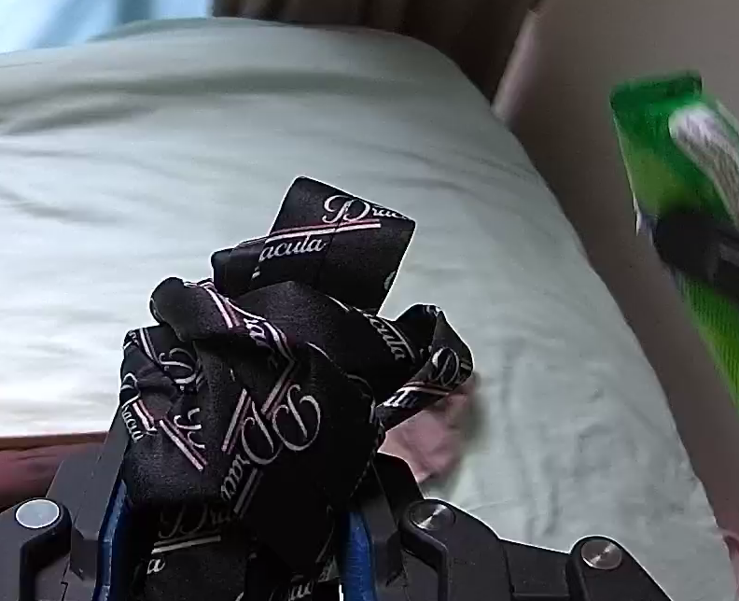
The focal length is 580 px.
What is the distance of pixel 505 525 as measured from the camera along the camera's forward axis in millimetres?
446

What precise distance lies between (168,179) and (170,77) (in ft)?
0.493

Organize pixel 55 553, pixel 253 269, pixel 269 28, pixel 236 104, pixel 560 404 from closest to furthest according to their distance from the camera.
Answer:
pixel 55 553, pixel 253 269, pixel 560 404, pixel 236 104, pixel 269 28

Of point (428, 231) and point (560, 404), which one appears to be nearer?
point (560, 404)

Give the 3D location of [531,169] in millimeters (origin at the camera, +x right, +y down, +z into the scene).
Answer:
(219, -166, 726)

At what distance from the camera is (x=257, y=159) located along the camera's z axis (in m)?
0.611

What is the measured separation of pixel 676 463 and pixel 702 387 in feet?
0.748

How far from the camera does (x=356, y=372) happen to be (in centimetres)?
8.5

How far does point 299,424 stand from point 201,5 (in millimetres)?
1038

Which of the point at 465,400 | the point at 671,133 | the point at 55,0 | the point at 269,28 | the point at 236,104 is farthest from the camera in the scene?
the point at 55,0

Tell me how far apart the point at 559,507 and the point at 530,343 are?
167mm

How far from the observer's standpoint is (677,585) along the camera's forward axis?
0.443 m

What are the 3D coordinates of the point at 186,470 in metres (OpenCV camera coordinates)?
(-0.024, 0.024, 0.074)

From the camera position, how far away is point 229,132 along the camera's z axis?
62.1 centimetres

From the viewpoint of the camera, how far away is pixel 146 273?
0.492 m

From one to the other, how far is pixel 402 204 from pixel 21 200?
0.406 m

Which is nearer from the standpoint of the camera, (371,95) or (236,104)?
(236,104)

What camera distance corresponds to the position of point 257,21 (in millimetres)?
712

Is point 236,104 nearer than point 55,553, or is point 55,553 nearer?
point 55,553

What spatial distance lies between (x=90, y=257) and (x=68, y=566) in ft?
1.575

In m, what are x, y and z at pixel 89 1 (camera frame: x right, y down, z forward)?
(-0.463, -0.522, 0.809)

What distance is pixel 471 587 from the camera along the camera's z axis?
0.067 meters

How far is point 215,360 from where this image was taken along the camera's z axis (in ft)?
0.259
